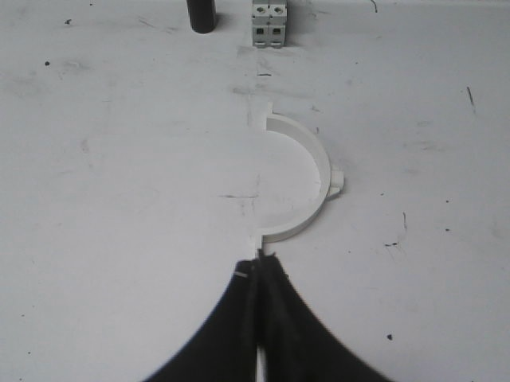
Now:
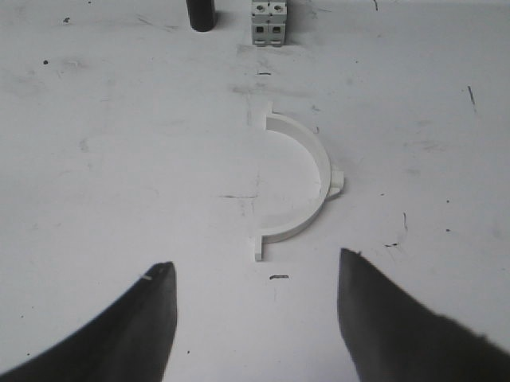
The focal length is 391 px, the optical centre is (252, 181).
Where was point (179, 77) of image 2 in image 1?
[180, 78]
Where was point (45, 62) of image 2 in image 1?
[47, 63]
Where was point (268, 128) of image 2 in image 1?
[268, 129]
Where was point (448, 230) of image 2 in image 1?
[447, 229]
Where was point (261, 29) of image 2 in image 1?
[261, 31]
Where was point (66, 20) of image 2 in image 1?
[68, 21]
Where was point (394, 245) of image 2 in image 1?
[394, 244]
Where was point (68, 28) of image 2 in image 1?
[69, 29]
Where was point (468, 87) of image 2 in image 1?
[468, 87]
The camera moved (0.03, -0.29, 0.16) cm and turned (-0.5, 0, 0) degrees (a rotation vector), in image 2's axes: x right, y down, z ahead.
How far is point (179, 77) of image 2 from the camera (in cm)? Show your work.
Match in image 1: (180, 78)
Lens distortion: small
Corrected for the turn = (180, 78) rotated by (0.5, 0, 0) degrees = (180, 74)
Disparity in y = 74 - 77 = -3 px, too small to triangulate
Depth ≈ 41.5 cm
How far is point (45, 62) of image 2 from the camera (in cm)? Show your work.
Match in image 1: (47, 63)
Lens distortion: small
Corrected for the turn = (47, 63) rotated by (0.5, 0, 0) degrees = (46, 59)
Disparity in y = 59 - 62 = -3 px, too small to triangulate
Depth ≈ 42.3 cm
